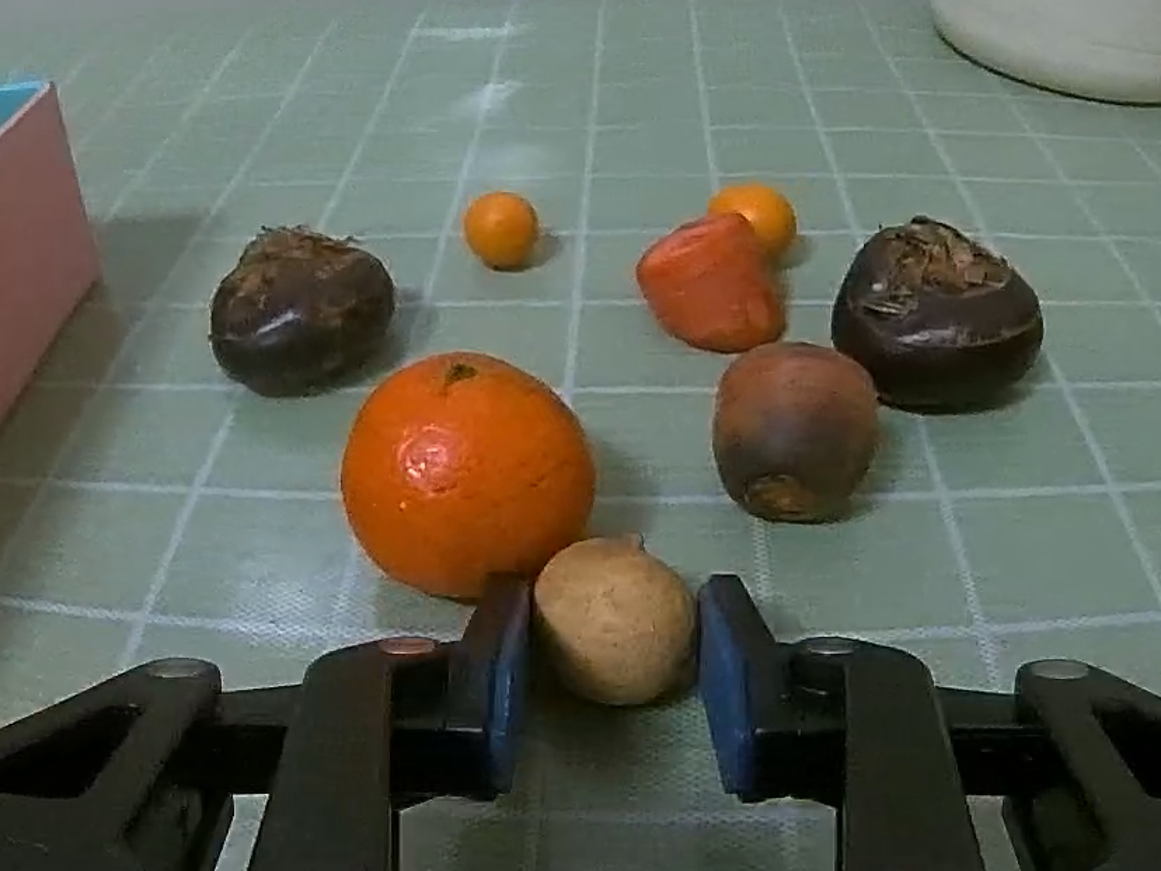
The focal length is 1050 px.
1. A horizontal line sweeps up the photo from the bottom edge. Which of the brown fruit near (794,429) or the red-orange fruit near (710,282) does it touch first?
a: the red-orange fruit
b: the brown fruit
b
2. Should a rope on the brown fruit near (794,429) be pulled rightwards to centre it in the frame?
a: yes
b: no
b
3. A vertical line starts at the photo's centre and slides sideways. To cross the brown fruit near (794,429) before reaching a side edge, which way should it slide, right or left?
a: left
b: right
b
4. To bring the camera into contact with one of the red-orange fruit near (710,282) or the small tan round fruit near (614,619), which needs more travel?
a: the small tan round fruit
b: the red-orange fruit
b
